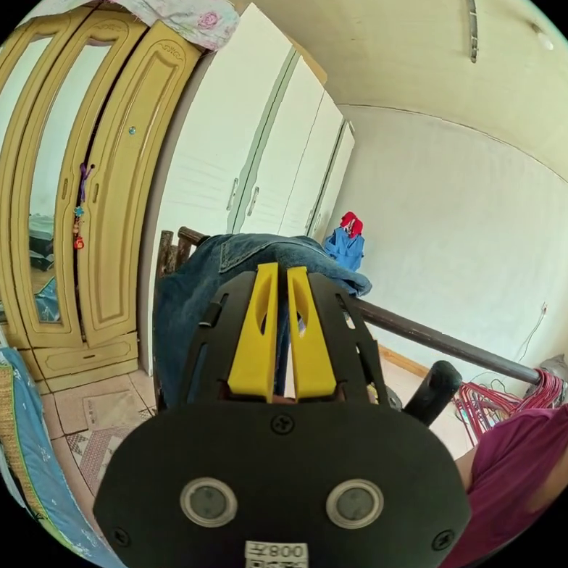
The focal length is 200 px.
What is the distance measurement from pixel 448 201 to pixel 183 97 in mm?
2904

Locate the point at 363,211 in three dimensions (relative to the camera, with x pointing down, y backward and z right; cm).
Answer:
(-96.8, -253.6, 107.5)

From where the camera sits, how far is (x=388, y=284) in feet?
8.38

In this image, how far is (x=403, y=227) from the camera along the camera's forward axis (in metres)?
2.32

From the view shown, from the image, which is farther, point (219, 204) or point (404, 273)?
point (404, 273)

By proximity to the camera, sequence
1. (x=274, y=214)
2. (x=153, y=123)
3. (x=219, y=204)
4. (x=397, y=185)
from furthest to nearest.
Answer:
(x=397, y=185), (x=274, y=214), (x=219, y=204), (x=153, y=123)

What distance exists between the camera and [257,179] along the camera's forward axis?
4.412 feet

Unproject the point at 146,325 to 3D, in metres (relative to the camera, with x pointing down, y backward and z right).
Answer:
(0.293, -1.187, -0.922)

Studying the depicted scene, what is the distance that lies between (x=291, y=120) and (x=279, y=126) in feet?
0.51

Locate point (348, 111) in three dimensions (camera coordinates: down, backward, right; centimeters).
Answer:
(-256.4, -232.1, 98.5)

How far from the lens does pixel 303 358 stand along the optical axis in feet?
0.24

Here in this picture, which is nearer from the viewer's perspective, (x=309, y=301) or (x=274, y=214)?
(x=309, y=301)

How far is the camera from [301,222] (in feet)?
6.90

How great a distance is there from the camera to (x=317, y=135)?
5.210 feet

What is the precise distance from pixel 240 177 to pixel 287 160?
50.5 centimetres

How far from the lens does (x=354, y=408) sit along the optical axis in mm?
53

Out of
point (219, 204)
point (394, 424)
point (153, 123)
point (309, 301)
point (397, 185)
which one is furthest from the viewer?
point (397, 185)

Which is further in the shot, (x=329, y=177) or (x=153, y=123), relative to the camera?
(x=329, y=177)

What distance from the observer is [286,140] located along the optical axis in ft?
4.43

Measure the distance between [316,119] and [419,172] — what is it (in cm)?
157.8

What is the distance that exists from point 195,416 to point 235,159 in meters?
1.37

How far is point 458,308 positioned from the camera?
6.807 ft

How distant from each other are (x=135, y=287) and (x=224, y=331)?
1375 mm
